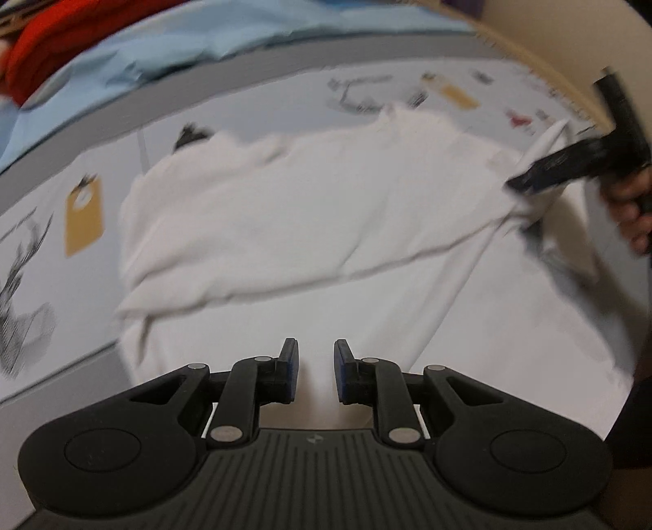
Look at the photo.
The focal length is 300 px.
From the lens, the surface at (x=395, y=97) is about forty-one centimetres away.
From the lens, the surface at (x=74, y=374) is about twenty centimetres away.
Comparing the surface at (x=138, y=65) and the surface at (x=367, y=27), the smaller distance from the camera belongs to the surface at (x=138, y=65).
